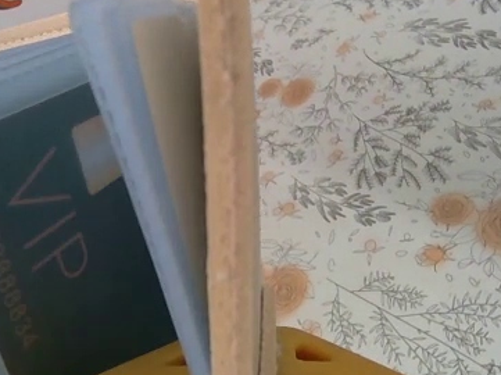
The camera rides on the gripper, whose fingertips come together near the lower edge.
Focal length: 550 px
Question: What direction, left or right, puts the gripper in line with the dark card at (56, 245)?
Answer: left

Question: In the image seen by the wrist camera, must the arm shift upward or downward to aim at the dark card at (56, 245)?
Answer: up

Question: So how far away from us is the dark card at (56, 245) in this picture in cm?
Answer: 8.3

